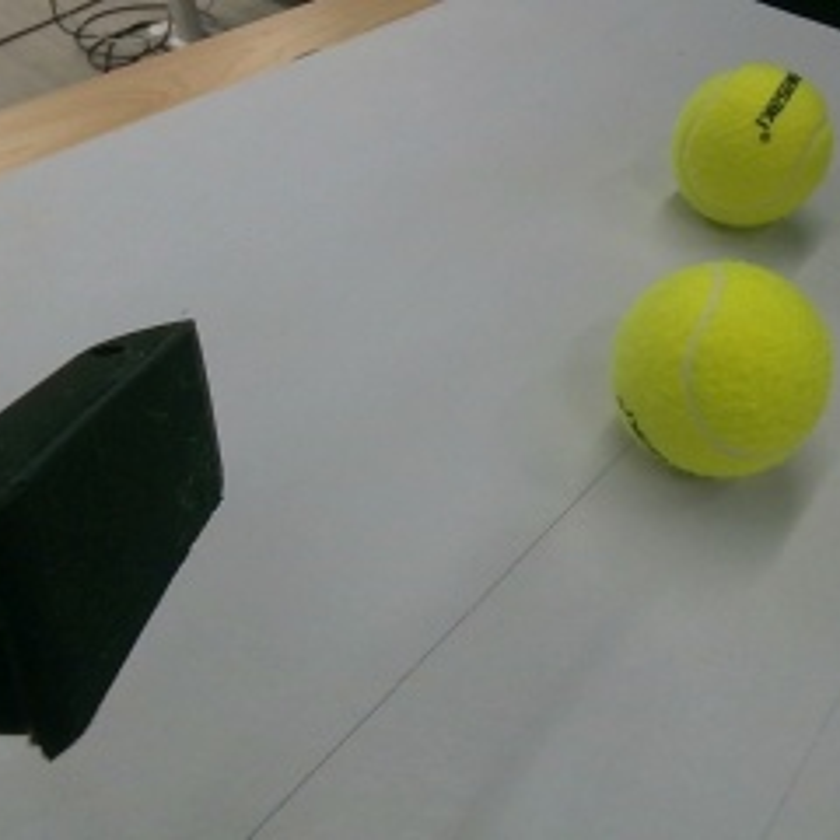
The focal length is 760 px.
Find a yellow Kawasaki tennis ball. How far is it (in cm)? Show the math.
Location: (750, 131)
Opposite edges: (752, 64), (752, 225)
Size in the image = 225 - 64 = 161 px
Real size ~ 6.4 cm
Distance = focal length * real size / size in the image = 760 * 6.4 / 161 = 30.2 cm
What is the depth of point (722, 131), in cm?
30.4
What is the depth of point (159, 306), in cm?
28.3
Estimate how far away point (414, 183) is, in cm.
35.0
